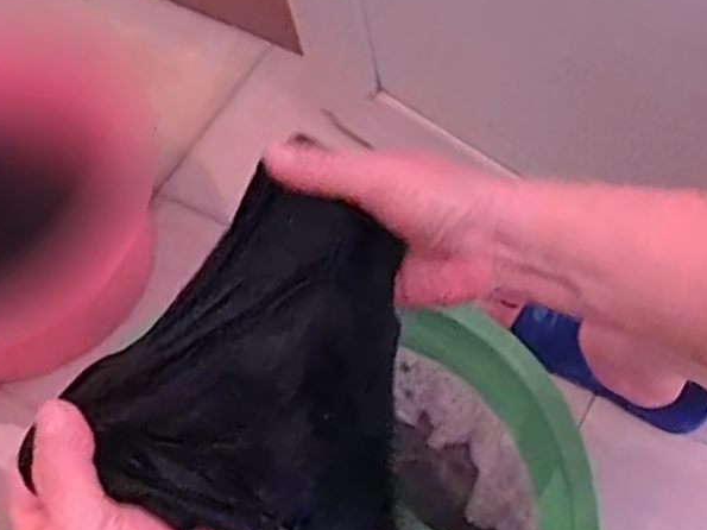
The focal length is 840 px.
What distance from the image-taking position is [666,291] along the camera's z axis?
0.382 m

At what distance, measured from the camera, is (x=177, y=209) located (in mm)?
1074

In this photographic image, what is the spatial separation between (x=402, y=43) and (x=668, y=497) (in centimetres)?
53.3

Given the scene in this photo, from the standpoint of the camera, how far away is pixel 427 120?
87.9 cm

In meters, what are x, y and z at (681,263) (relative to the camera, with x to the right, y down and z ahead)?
(0.153, -0.001, 0.378)

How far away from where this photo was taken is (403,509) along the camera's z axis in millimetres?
736

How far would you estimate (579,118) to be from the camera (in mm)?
817

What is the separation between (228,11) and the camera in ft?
4.673

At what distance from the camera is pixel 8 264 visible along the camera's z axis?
3.529ft

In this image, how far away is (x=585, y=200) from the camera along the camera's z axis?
39.7 cm

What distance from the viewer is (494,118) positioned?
34.58 inches

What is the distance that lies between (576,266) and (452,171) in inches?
2.96

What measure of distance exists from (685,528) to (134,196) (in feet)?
2.444

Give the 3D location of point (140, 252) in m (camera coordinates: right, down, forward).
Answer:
(-0.248, -0.011, 1.042)

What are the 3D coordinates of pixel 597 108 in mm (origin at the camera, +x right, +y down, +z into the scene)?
(235, -149, 800)

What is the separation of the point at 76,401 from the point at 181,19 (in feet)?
3.195
